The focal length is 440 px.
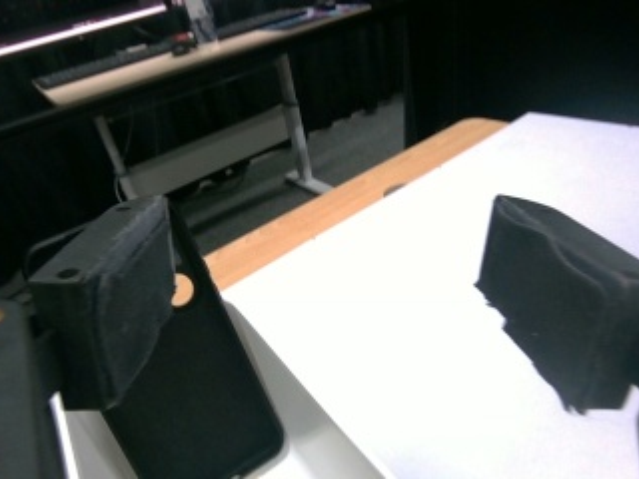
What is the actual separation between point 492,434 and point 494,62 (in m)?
1.381

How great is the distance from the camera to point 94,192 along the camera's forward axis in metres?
1.919

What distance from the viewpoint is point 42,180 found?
5.804ft

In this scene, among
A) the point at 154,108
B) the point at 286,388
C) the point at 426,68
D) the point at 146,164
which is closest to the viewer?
the point at 286,388

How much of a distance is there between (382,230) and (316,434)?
0.909 feet

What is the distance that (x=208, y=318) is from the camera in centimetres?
23.3

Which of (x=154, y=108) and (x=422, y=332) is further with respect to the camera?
(x=154, y=108)

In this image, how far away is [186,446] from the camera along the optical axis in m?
0.233

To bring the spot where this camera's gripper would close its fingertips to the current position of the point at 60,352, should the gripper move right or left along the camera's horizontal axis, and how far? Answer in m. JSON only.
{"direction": "left", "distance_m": 0.048}

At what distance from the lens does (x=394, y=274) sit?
38.7cm

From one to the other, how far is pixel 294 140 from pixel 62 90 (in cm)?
95.6

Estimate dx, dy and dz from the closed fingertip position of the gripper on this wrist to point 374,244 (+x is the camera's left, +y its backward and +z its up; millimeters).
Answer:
(-49, -319, -3)

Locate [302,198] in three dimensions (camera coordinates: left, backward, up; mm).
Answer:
(79, -1939, 183)

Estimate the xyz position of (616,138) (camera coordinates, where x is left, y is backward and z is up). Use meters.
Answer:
(-0.349, -0.525, 0.119)

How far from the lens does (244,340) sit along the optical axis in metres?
0.241

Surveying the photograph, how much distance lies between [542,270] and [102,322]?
8.3 cm

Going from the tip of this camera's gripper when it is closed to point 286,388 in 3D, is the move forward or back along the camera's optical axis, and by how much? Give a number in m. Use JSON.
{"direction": "forward", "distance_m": 0.098}

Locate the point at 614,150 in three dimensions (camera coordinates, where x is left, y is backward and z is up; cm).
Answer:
(-33.3, -50.3, 10.1)

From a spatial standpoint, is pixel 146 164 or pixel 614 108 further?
pixel 146 164

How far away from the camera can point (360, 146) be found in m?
2.277

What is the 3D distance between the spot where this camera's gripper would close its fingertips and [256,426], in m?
0.176

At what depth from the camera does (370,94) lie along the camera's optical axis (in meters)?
2.615

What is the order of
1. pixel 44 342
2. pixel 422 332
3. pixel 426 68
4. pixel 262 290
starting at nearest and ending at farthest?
1. pixel 44 342
2. pixel 422 332
3. pixel 262 290
4. pixel 426 68

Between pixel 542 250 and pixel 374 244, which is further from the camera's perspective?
pixel 374 244

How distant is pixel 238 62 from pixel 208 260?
772 millimetres

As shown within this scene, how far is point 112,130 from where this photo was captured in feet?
5.643

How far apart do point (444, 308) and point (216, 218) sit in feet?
5.541
